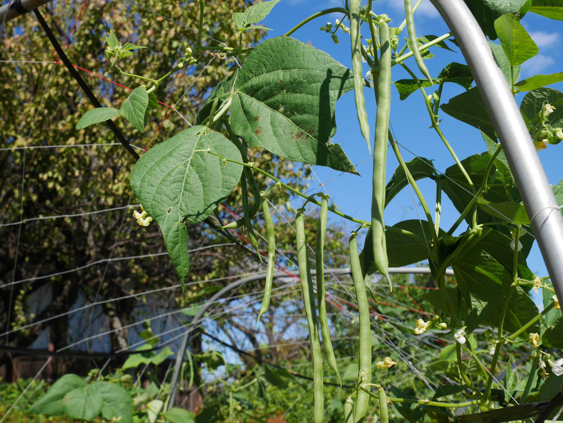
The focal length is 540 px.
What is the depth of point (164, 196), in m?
0.370
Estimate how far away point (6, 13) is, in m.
0.678
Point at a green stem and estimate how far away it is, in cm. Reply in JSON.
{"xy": [438, 128], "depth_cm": 42.8}
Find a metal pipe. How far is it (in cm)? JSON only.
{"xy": [240, 283], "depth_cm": 123.5}
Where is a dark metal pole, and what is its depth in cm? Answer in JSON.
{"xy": [83, 83], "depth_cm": 70.9}
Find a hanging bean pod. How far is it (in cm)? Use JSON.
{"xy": [380, 155], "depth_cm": 35.6}
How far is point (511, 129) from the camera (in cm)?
29.3
